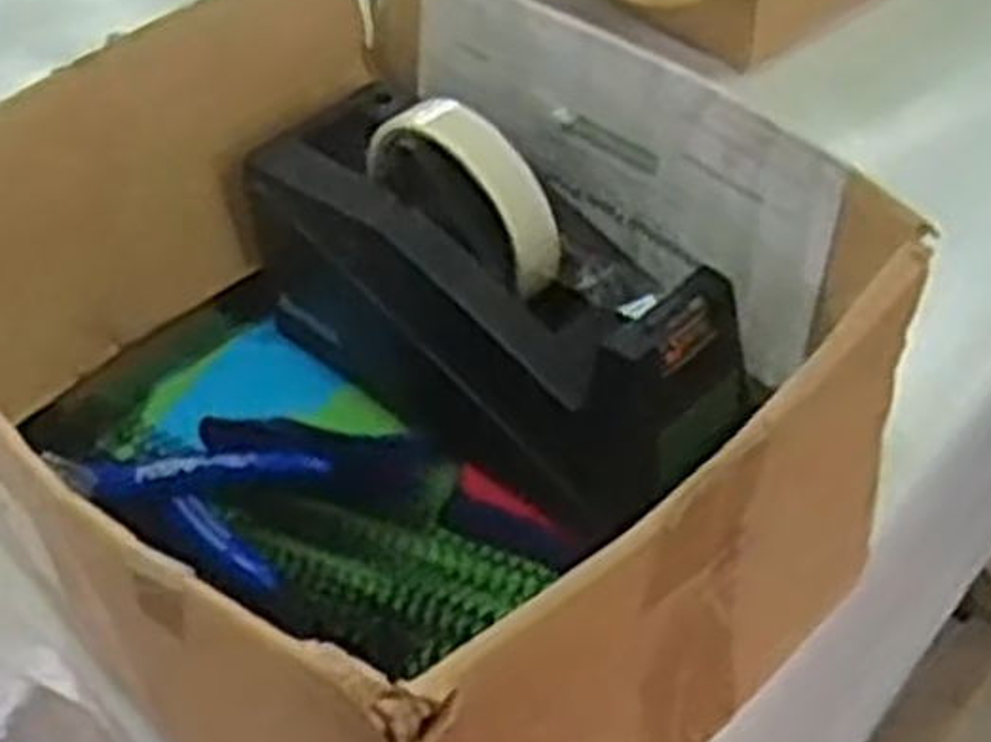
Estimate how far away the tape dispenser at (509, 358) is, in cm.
56.5
